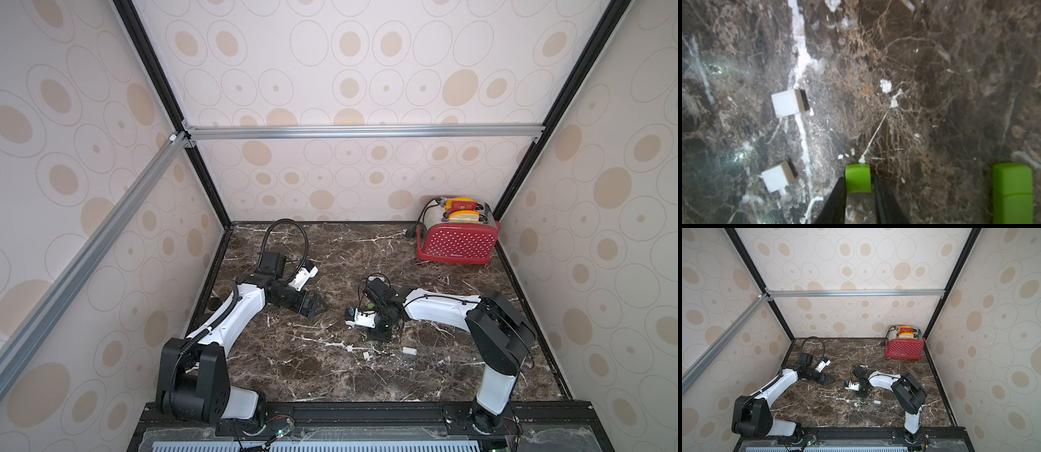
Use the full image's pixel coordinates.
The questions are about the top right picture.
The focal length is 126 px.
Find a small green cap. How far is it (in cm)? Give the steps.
Position in the image: (858, 178)
Edge pixels: (845, 179), (870, 177)
Size in the image = √((870 − 845)² + (179 − 177)²) = 25 px
Actual size ≈ 1.8 cm
Depth = focal length × actual size ÷ size in the image = 126 × 1.8 ÷ 25 = 9.1 cm
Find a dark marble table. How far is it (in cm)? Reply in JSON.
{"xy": [934, 96], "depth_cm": 8.8}
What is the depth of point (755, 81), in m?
0.094
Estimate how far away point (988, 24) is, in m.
0.081
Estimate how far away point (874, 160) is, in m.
0.096
